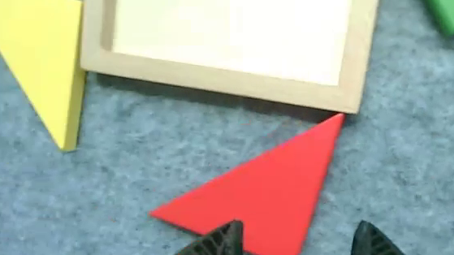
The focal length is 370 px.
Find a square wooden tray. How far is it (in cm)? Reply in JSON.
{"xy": [353, 65], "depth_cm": 14.2}
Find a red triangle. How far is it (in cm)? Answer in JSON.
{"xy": [264, 191], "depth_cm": 15.6}
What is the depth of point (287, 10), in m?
0.15
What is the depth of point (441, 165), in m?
0.15
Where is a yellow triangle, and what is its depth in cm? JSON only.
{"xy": [45, 57], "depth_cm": 16.9}
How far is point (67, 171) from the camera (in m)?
0.18
